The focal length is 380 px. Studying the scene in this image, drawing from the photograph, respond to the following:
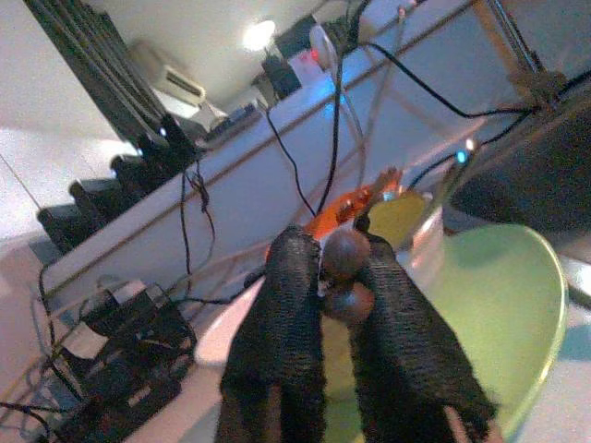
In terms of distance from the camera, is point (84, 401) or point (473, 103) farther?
point (473, 103)

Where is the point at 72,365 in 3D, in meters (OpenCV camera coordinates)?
(-0.345, 0.215, 0.571)

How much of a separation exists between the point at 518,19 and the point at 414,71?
179 mm

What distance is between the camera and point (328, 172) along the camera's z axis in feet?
2.008

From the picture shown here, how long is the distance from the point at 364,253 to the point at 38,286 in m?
0.825

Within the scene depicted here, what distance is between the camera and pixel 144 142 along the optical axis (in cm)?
69.8

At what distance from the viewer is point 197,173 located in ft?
2.047

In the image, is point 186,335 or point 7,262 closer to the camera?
point 186,335

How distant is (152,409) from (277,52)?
58.8cm

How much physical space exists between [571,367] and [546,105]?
1.665 ft

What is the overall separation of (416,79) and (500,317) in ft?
1.393

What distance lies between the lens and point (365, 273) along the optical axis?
0.254 feet

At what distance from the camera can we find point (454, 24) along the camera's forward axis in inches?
22.75

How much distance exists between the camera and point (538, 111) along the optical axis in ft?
1.817

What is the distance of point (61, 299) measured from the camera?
71.9 cm

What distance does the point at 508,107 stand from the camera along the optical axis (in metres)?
0.589

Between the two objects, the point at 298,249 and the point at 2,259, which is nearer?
the point at 298,249

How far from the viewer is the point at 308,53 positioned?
2.053 feet

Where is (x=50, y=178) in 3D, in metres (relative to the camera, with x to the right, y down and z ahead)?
(-0.607, -0.112, 0.911)

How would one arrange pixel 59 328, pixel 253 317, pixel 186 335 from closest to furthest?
1. pixel 253 317
2. pixel 186 335
3. pixel 59 328

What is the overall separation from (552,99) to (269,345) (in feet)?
2.043

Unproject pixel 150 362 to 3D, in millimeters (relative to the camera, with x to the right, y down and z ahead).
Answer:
(-213, 199, 539)

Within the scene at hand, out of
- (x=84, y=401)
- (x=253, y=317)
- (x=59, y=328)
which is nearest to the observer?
(x=253, y=317)
